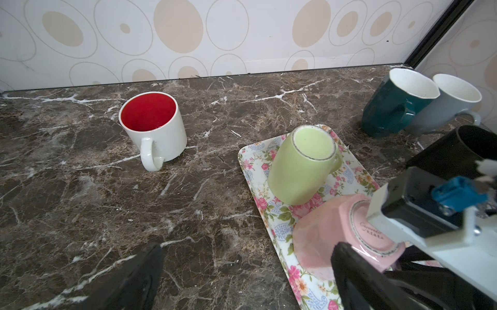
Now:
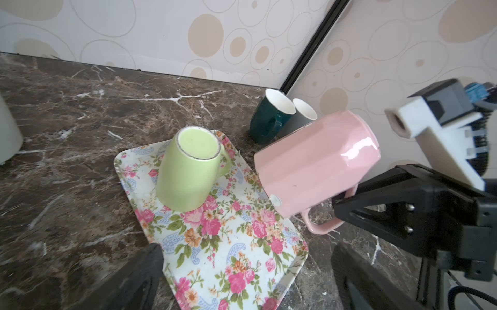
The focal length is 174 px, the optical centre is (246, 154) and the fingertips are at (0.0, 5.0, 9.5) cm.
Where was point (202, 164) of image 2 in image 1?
[316, 164]
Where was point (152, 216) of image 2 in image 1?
[265, 204]
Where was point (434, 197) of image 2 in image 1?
out of view
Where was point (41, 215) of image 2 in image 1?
[198, 192]
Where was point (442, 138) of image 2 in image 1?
out of view
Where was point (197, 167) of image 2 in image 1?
[311, 166]
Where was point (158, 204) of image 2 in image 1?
[270, 194]
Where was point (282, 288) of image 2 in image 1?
out of view
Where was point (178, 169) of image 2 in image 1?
[292, 167]
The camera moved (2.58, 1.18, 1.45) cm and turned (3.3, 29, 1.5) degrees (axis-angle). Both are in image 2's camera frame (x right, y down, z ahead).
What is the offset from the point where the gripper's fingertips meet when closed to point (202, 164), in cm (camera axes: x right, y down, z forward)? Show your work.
Match in image 1: (316, 164)
Lens distortion: small
Without the rotation = (316, 164) rotated by (-3.3, -29, -1.5) degrees = (225, 173)
Parallax in x = 225 - 202 = 23 px
Pixels from centre = 225 - 246 = -21 px
Depth = (focal length * move right - pixels from centre * move ahead) / parallax = (174 * 2.58 - (-21) * 1.45) / 23 = (448.92 - (-30.45)) / 23 = 479.37 / 23 = 20.8 cm
Right of the camera = (x - centre x) * depth / focal length = (202 - 246) * 20.8 / 174 = -5.3 cm
Down from the camera = (y - centre y) * depth / focal length = (164 - 154) * 20.8 / 174 = 1.2 cm
Offset = (right, down, depth) - fingertips = (-5.3, 1.2, 20.8) - (0.0, 5.0, 9.5) = (-5.3, -3.8, 11.3) cm
Would the fingertips close on that exact spot? no
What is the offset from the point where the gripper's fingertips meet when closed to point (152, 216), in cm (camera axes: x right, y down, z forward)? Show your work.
Match in image 1: (265, 204)
Lens distortion: small
Without the rotation = (265, 204) rotated by (-3.3, -29, -1.5) degrees = (174, 220)
Parallax in x = 174 - 152 = 22 px
Pixels from centre = 174 - 246 = -72 px
Depth = (focal length * move right - pixels from centre * move ahead) / parallax = (174 * 2.58 - (-72) * 1.45) / 22 = (448.92 - (-104.4)) / 22 = 553.32 / 22 = 25.2 cm
Right of the camera ~ -13.7 cm
Down from the camera ~ 8.4 cm
Offset = (right, down, depth) - fingertips = (-13.7, 8.4, 25.2) - (0.0, 5.0, 9.5) = (-13.7, 3.4, 15.7) cm
Would the fingertips close on that exact spot? no
